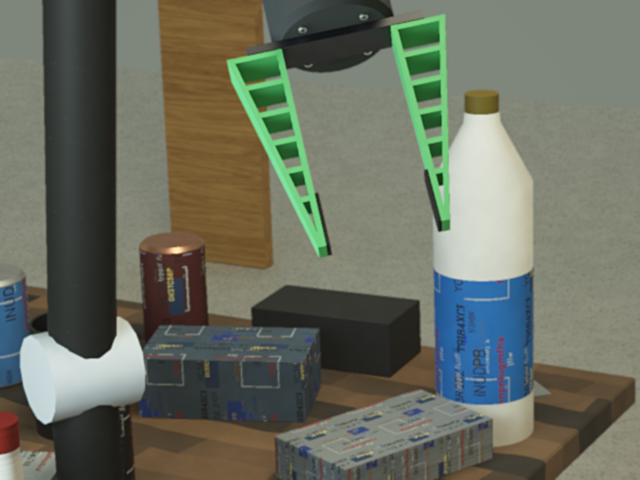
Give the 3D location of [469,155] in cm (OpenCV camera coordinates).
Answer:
(12.8, -7.3, 162.5)

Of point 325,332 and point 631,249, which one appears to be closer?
point 325,332

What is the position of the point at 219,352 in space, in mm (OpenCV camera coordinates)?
(-94, 105, 1765)

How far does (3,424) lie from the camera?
114.8 centimetres

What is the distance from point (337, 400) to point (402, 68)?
818 mm

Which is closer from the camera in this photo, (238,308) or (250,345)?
(250,345)

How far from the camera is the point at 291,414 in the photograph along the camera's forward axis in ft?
5.742

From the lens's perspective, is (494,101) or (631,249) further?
(631,249)

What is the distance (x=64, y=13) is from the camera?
1255 millimetres

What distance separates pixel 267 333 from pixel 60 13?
61.7 cm

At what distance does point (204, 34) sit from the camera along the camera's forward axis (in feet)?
14.574

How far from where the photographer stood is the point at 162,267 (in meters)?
1.883

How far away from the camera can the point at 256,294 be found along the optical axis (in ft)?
14.298

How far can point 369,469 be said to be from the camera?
1.561 meters

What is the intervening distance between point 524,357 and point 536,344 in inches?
91.15

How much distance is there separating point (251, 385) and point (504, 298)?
0.853 feet

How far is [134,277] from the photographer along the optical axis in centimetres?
451.5
